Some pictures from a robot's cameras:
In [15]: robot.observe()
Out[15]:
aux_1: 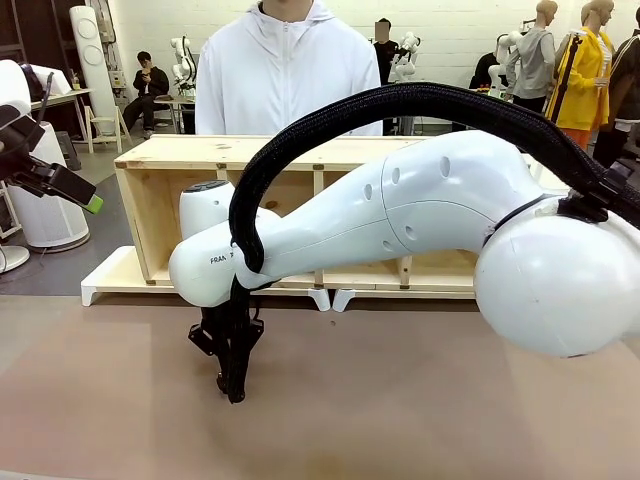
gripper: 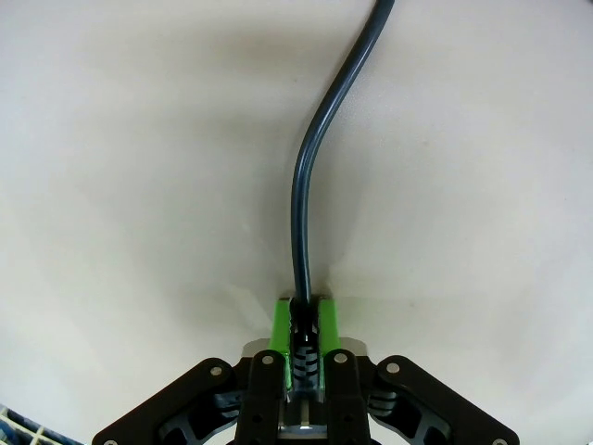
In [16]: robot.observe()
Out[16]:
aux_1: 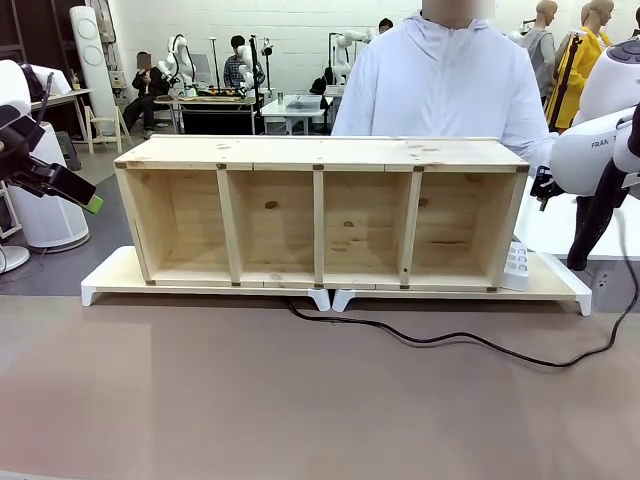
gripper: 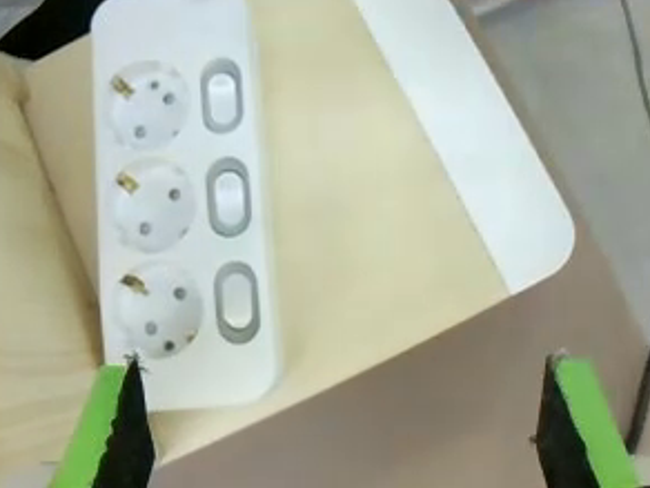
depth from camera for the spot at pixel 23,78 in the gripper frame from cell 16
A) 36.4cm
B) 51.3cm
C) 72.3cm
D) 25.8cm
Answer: A) 36.4cm
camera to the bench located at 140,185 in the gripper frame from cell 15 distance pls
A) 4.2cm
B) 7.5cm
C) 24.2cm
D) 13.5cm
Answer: D) 13.5cm
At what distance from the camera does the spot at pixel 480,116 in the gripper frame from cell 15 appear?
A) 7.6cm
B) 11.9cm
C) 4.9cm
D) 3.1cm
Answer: B) 11.9cm
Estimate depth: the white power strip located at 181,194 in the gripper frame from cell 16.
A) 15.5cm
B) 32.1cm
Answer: B) 32.1cm
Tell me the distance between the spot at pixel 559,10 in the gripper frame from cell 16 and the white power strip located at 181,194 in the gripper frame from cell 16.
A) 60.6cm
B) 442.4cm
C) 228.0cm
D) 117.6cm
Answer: D) 117.6cm
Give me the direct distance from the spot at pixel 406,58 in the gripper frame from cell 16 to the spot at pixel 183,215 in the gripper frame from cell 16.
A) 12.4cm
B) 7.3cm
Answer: A) 12.4cm
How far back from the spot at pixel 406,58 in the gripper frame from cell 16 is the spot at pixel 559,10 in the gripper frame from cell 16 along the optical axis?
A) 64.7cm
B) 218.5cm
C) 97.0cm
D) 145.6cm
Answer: C) 97.0cm
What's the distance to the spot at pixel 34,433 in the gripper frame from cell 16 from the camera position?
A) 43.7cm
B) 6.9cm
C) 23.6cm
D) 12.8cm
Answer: C) 23.6cm
